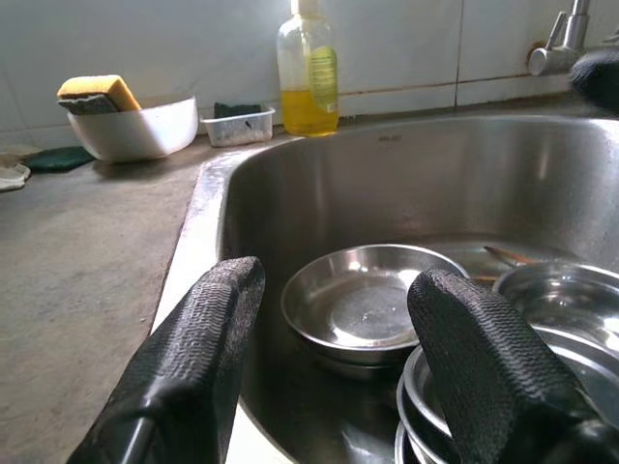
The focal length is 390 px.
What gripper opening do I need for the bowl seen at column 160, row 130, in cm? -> 5.1 centimetres, roughly.
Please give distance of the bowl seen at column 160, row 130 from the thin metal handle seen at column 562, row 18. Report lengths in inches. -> 18.5 inches or so.
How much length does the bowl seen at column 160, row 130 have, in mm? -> Roughly 119 millimetres at its longest.
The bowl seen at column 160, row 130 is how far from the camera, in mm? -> It's about 403 millimetres away.
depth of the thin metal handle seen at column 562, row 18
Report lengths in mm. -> 449 millimetres or so.
